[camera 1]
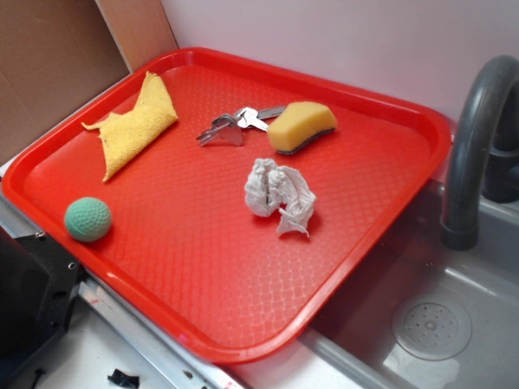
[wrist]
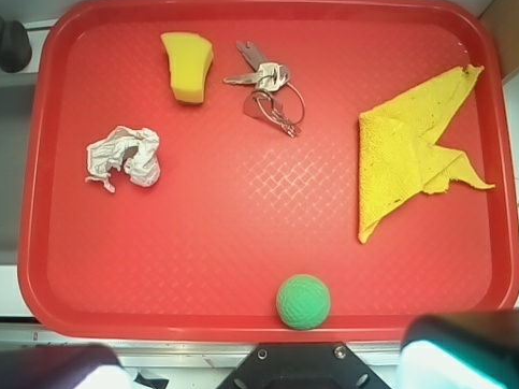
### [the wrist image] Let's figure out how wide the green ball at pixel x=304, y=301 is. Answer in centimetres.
about 4.0 cm

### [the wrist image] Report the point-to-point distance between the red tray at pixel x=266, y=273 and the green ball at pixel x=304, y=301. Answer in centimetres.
about 4.4 cm

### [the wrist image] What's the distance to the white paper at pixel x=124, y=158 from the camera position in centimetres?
about 28.8 cm

